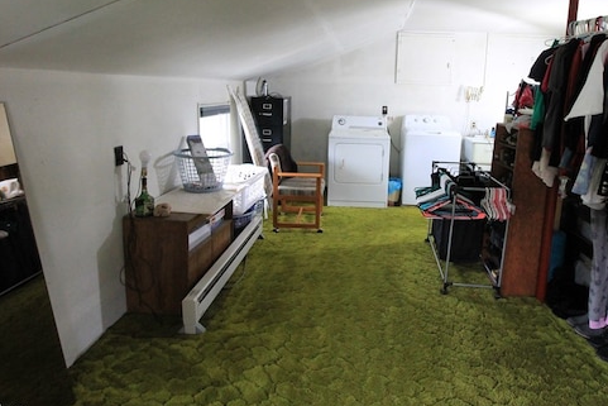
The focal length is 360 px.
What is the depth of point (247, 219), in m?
2.97
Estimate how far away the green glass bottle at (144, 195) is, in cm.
213.3
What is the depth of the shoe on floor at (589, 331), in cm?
214.1
